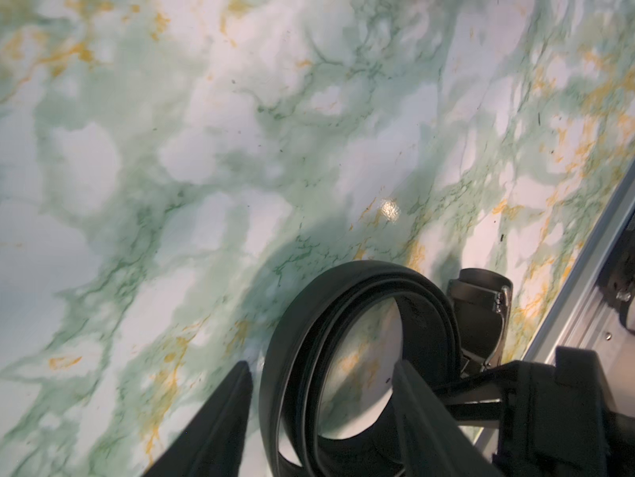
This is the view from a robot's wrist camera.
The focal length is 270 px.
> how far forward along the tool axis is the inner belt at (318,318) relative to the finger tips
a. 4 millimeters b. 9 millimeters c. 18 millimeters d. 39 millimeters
d
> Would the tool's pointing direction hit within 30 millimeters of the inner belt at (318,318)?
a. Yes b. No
a
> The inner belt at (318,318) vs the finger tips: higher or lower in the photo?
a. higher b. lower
a
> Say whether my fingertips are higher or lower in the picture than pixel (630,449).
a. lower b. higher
b
